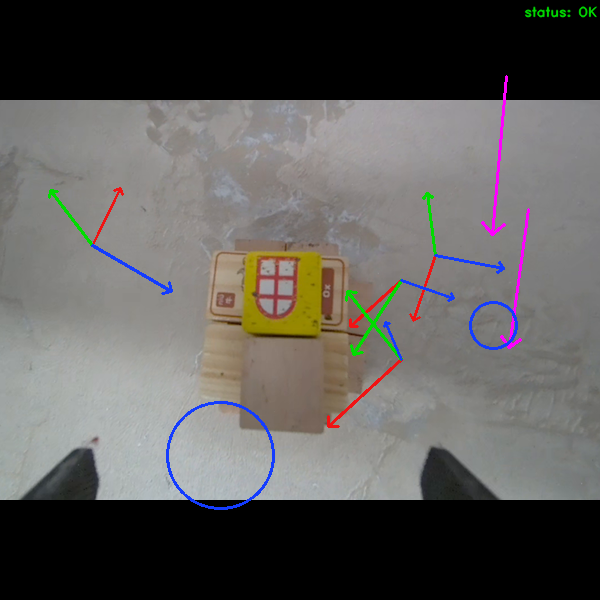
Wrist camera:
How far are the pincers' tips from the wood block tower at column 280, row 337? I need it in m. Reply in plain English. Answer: 0.053 m away.
